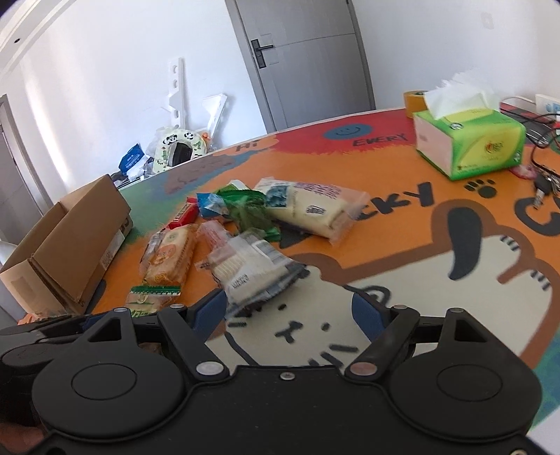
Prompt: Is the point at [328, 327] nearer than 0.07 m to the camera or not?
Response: no

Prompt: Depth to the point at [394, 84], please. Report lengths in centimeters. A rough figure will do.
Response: around 129 cm

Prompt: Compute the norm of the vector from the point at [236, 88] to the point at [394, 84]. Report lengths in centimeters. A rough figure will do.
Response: around 108 cm

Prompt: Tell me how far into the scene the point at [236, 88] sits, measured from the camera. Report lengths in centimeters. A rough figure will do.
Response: around 166 cm

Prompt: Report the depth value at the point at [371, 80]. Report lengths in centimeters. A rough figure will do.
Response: around 163 cm

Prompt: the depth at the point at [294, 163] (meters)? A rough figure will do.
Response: around 0.39 m

